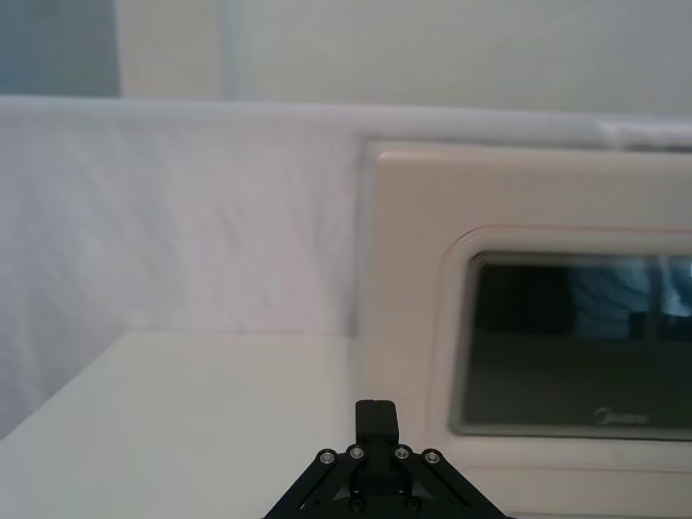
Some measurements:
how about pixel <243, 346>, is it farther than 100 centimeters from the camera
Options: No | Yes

No

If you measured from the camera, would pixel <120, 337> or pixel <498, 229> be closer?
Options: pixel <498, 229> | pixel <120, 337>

pixel <498, 229>

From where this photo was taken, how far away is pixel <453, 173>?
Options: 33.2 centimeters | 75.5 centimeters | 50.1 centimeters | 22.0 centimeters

22.0 centimeters

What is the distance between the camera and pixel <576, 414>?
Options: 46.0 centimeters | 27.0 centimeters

27.0 centimeters

